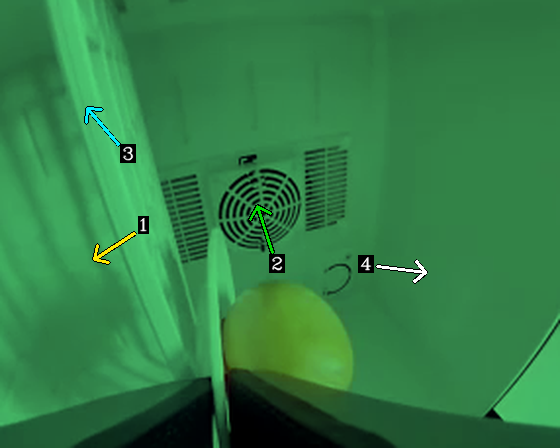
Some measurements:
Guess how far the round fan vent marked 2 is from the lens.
10in.
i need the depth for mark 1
9in.
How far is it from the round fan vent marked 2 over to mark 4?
7in.
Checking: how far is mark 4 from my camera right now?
11in.
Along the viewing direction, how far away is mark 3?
2in.
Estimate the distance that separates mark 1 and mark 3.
9in.
